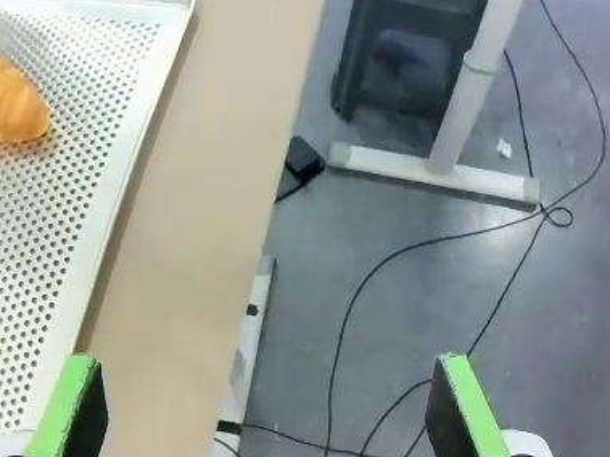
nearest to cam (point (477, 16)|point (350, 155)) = point (477, 16)
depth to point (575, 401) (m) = 1.186
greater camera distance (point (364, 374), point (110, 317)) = point (364, 374)
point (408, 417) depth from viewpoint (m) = 1.190
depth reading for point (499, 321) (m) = 1.257
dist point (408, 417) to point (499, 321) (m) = 0.298
